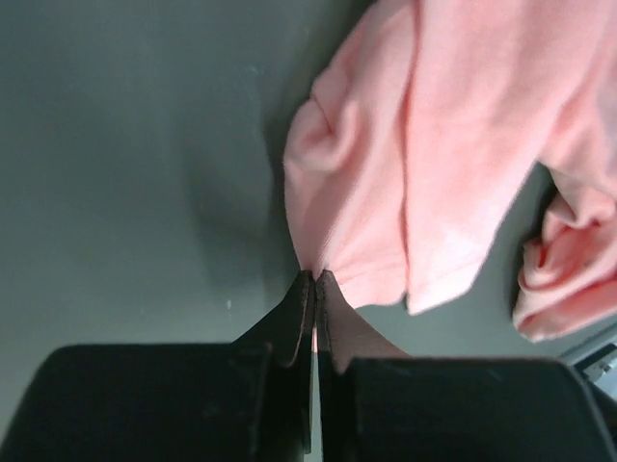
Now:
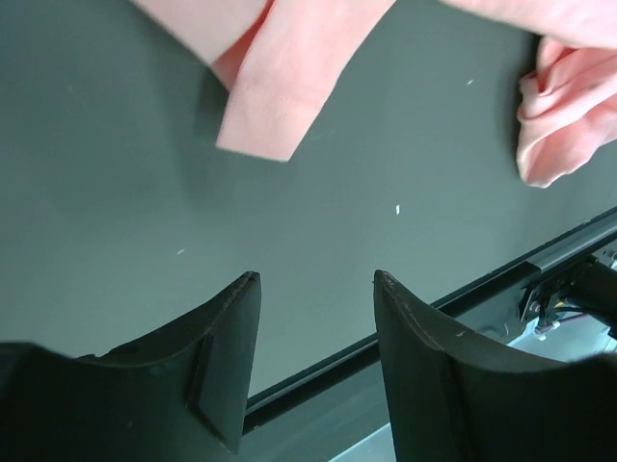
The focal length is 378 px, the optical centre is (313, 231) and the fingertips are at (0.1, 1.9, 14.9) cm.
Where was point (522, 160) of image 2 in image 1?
[518, 317]
